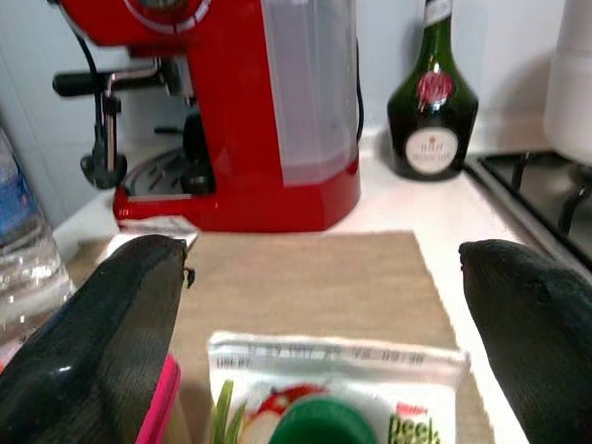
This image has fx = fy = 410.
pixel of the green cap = (x=320, y=431)
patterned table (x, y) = Can't see any patterned table.
